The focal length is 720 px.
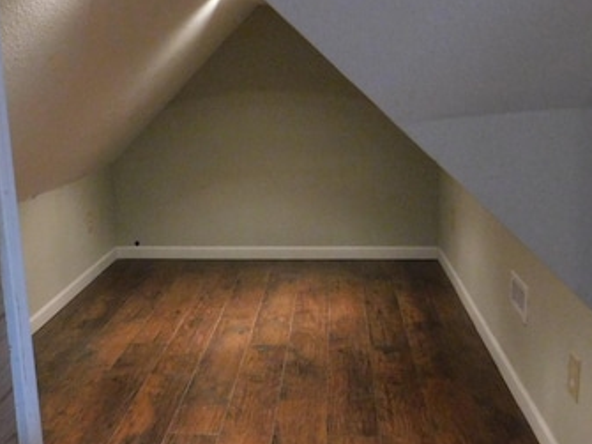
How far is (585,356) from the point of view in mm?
2086

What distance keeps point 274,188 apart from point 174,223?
0.72m

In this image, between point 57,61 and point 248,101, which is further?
point 248,101

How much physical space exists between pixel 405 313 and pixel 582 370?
5.55ft

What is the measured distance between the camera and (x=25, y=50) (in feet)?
5.84

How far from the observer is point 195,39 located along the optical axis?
11.5ft

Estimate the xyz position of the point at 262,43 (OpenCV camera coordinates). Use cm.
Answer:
(-22, -113, 459)

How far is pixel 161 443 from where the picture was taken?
2.55m

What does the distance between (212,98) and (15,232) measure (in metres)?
3.91

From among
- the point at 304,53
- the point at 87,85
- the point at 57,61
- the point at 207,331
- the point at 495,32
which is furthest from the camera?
the point at 304,53

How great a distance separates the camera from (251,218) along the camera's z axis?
4.82 meters

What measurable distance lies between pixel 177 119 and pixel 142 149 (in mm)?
313

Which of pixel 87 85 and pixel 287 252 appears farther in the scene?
pixel 287 252

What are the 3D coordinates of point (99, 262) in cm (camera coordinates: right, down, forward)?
(-125, 26, 454)

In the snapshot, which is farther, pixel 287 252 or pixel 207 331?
pixel 287 252

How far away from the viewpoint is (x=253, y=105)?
4.67m

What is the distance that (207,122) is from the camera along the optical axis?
4688mm

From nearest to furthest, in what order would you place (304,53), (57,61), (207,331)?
(57,61) → (207,331) → (304,53)

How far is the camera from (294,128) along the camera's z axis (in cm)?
468

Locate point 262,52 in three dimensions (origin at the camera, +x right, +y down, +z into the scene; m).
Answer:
(-0.22, -1.08, 4.60)

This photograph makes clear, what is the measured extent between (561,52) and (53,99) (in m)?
1.69

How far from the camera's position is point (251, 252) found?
4859mm

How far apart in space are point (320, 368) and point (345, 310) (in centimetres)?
75
